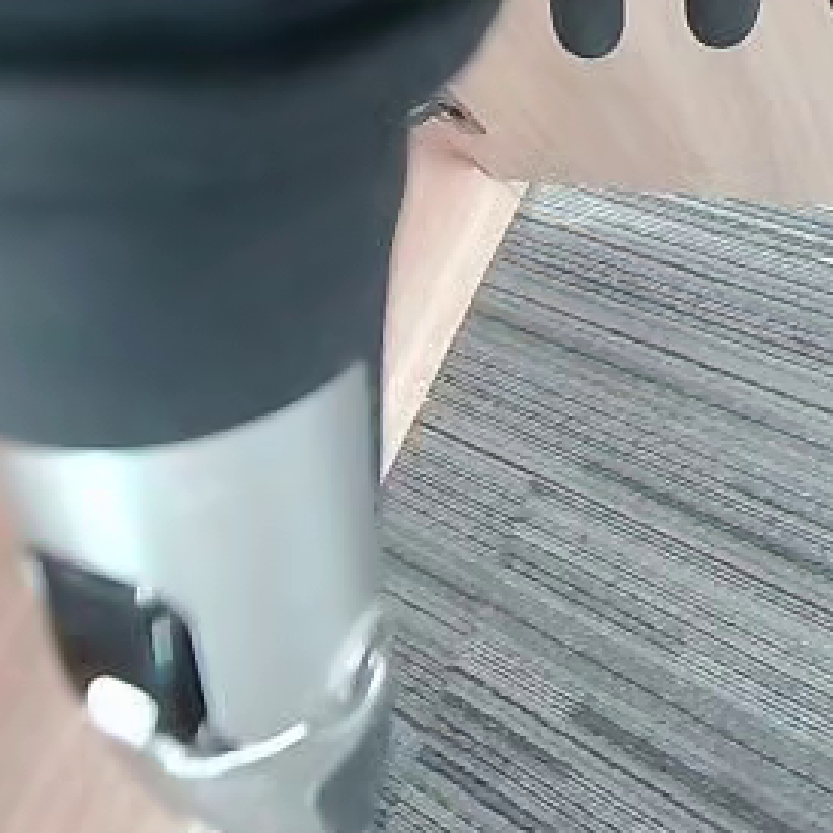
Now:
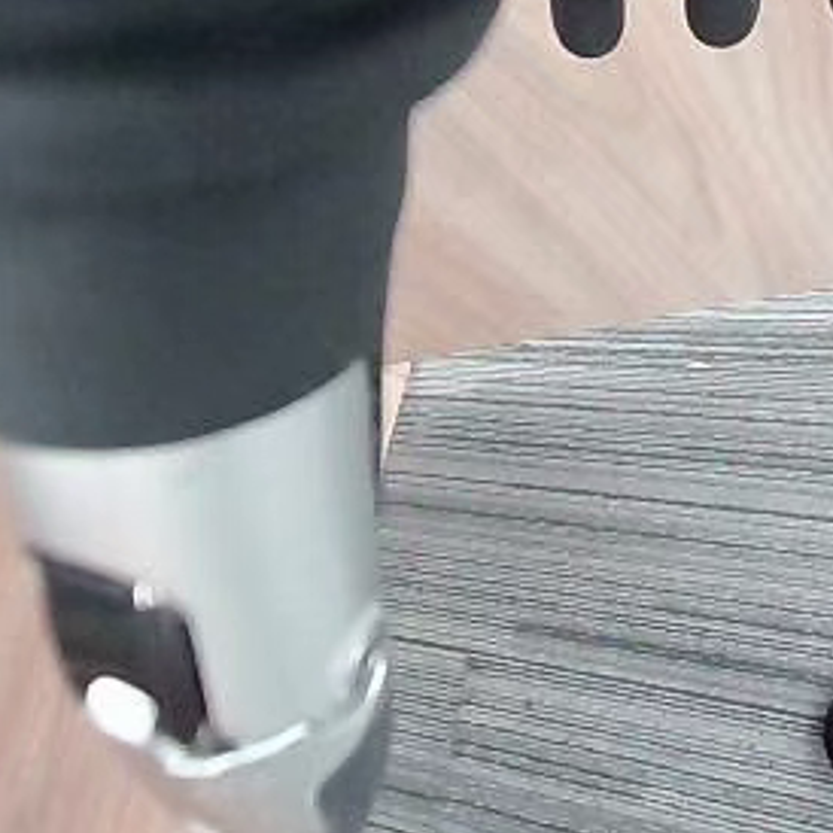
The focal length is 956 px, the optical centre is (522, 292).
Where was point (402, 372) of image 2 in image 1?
[519, 190]
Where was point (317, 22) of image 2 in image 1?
on the gripper
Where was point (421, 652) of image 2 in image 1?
[487, 462]
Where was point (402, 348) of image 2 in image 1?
[524, 166]
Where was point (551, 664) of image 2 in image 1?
[613, 508]
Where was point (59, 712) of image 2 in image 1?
hidden
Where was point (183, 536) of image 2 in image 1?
on the gripper
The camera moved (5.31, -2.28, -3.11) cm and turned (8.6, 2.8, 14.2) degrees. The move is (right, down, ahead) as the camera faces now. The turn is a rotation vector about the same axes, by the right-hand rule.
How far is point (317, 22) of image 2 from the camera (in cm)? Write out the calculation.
In image 1: it moves with the camera, so can't triangulate
Depth ≈ 5.3 cm
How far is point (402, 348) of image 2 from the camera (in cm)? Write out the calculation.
In image 1: (524, 166)
Lens distortion: small
Corrected for the turn = (524, 166) rotated by (-8.6, -2.8, -14.2) degrees = (465, 318)
Parallax in x = 465 - 402 = 63 px
Pixels from centre = 465 - 522 = -57 px
Depth = (focal length × move right - pixels from centre × move ahead) / parallax = (956 × 5.31 - (-57) × (-3.11)) / 63 = (5076.36 - 177.27) / 63 = 4899.09 / 63 = 77.8 cm
